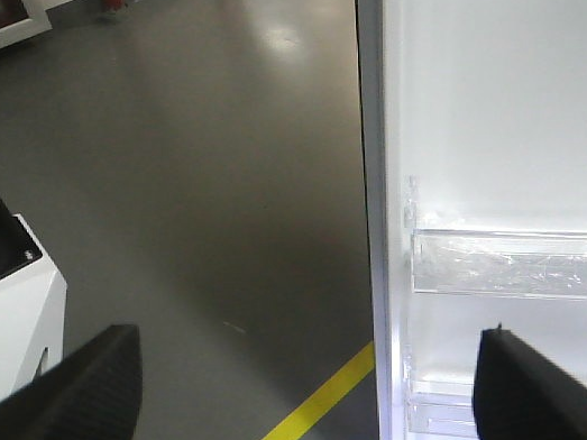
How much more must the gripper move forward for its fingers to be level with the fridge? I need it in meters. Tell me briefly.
The fridge is 0.372 m ahead.
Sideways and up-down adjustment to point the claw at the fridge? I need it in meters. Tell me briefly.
About 0.176 m to the right and 0.010 m up.
